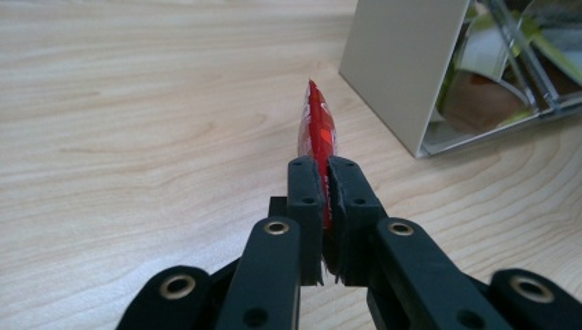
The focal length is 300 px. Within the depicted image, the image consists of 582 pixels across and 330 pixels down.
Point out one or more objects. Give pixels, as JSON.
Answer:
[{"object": "sachet", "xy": [316, 129]}]

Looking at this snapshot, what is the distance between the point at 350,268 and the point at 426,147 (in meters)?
0.19

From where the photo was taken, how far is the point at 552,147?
27.1cm

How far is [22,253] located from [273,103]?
0.613 feet

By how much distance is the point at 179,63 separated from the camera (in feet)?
0.89

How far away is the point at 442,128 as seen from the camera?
0.22m

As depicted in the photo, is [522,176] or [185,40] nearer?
[522,176]

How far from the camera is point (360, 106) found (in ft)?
0.89

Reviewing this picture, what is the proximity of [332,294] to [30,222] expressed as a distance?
0.17m

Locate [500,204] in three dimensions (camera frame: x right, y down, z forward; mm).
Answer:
(155, 29, 216)

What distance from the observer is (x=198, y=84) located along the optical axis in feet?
0.84

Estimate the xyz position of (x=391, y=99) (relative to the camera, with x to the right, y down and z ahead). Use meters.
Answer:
(0.084, -0.053, 0.243)

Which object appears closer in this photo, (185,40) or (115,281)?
(115,281)

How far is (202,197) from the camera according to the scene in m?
0.18

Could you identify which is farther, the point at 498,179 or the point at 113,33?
the point at 113,33

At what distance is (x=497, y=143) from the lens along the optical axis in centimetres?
26.3

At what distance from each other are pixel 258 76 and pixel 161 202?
0.503ft

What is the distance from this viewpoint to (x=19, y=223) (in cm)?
15.6
